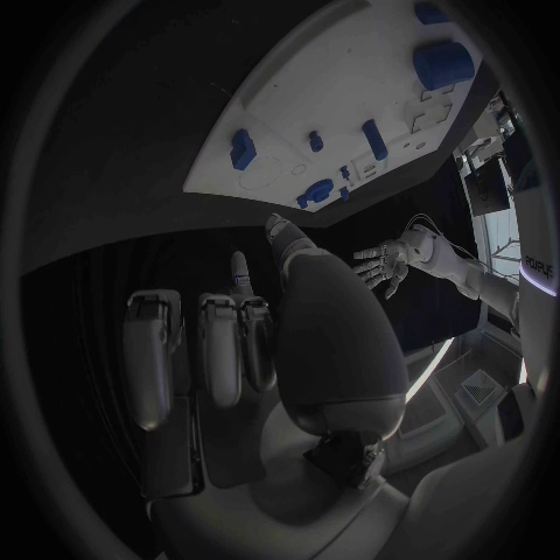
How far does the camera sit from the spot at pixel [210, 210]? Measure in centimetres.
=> 23.9 cm
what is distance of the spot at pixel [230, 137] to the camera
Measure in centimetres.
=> 12.1 cm
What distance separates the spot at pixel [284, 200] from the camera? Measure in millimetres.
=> 302 mm
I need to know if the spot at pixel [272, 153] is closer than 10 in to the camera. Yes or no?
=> yes
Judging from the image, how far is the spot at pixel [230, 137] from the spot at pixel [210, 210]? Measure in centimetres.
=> 13.6 cm
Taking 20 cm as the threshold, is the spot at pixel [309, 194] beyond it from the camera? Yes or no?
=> yes
